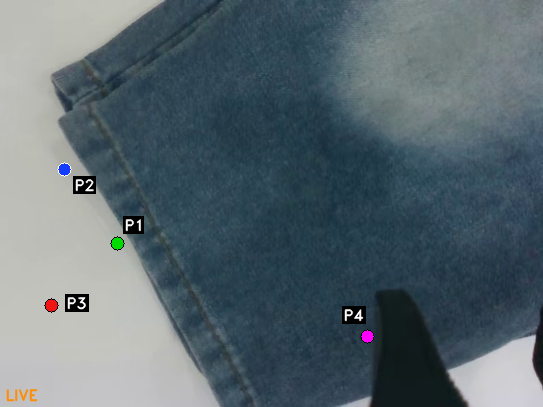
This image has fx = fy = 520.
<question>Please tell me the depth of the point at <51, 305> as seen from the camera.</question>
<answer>The depth is 24.7 cm.</answer>
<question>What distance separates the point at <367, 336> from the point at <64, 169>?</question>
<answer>My estimate is 15.5 cm.</answer>
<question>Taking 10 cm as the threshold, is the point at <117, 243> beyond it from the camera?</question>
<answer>Yep</answer>
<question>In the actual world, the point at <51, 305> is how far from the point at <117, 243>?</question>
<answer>Around 4.4 cm.</answer>
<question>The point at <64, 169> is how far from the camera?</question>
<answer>About 24.2 cm from the camera.</answer>
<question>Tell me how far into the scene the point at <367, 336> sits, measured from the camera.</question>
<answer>21.1 cm, roughly.</answer>
